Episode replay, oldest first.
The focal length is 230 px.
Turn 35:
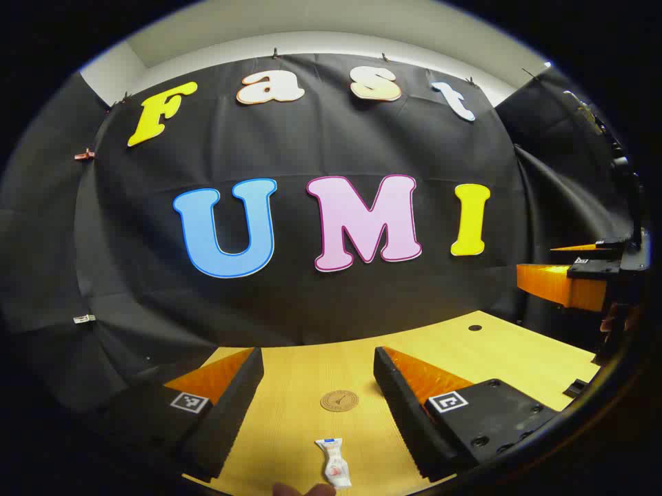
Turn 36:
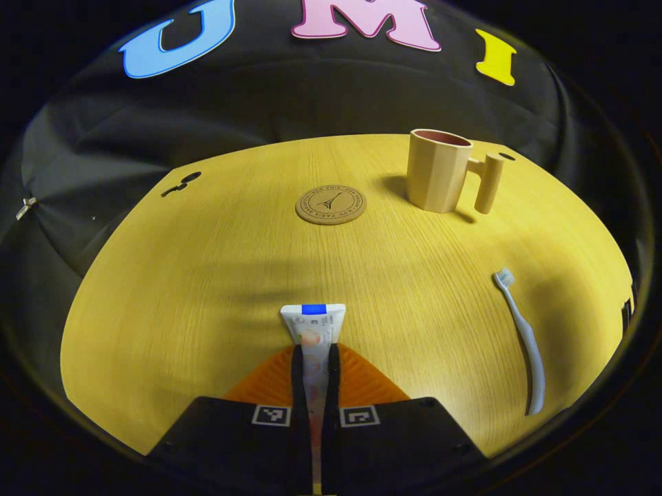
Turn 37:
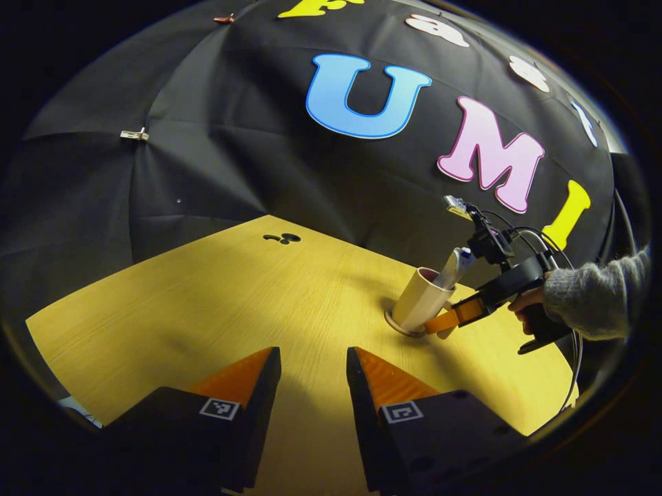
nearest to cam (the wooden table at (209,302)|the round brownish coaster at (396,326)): the wooden table
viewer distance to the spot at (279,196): 65.1 cm
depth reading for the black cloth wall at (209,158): 54.4 cm
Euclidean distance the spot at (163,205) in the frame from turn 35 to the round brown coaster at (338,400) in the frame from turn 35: 82.0 cm
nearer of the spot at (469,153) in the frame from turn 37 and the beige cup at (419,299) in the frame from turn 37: the beige cup at (419,299) in the frame from turn 37
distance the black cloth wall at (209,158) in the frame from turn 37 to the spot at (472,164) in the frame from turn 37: 76.9 cm
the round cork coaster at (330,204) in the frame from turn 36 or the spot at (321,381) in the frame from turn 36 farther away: the round cork coaster at (330,204) in the frame from turn 36
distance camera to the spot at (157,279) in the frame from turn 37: 26.0 cm
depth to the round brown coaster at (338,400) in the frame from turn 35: 40.3 cm
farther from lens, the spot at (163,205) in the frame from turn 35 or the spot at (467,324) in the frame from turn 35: the spot at (467,324) in the frame from turn 35
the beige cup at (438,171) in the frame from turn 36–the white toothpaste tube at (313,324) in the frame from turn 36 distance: 20.9 cm
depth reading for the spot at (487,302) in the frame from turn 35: 74.8 cm
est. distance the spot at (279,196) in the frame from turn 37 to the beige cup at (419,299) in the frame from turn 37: 51.9 cm
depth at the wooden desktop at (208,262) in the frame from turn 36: 22.3 cm
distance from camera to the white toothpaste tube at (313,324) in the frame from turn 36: 14.1 cm
